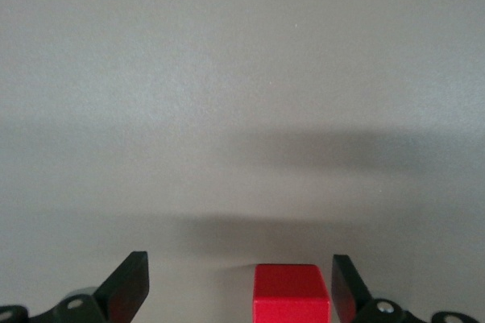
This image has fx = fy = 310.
How far away from the fingertips is the red block? Answer: 55 mm
